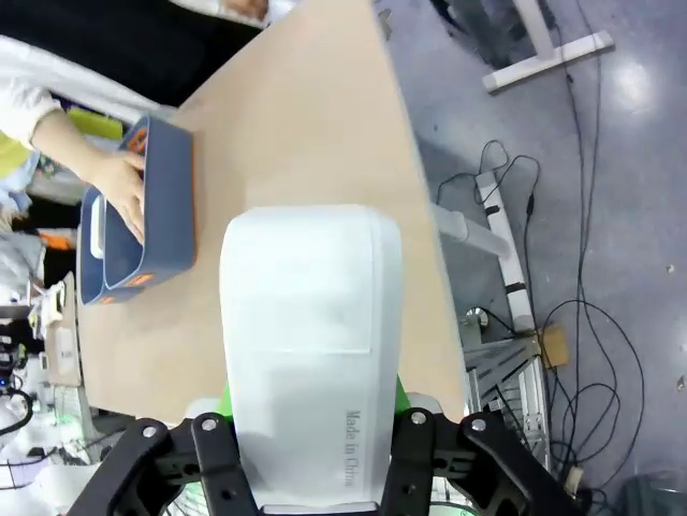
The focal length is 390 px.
1. is the surface at (148, 57) more distant from the lens than the surface at (467, 16)
Answer yes or no.
no
2. What's the range from the camera to the surface at (488, 181)?
about 114.4 cm
3. What distance is there between the surface at (488, 181) and the surface at (23, 205)?
about 251.0 cm
4. Need the farther of the surface at (463, 40) and the surface at (53, 218) from the camera.
the surface at (53, 218)
5. Which object, the surface at (23, 205) or the surface at (239, 89), has more distance to the camera?
the surface at (23, 205)
